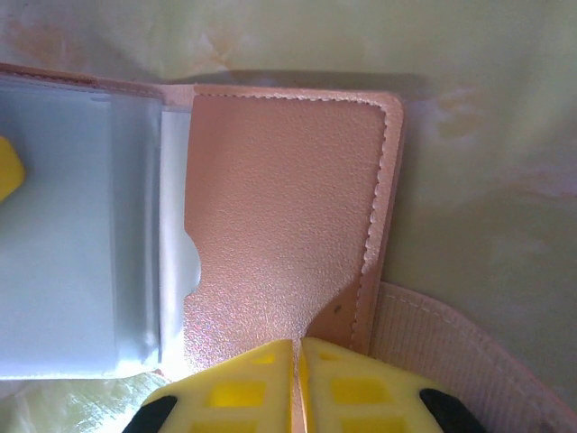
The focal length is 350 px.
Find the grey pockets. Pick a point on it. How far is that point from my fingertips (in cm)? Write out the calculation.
Where the fingertips would meet: at (297, 354), depth ≈ 9.3 cm
Grey pockets: at (81, 225), depth ≈ 10.7 cm
Forward = object depth − fingertip depth = 10.7 − 9.3 = 1.4 cm
Right of the fingertips ≈ -6.6 cm
Down from the fingertips ≈ -3.4 cm
Total distance = √(forward² + right² + down²) = √(1.4² + (-6.6)² + (-3.4)²) = 7.6 cm
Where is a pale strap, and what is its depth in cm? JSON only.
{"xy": [451, 347], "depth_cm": 7.4}
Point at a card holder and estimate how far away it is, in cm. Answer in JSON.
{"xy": [279, 207], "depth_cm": 8.9}
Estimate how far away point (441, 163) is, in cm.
7.2
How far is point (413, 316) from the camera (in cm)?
7.8
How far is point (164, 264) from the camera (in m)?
0.11
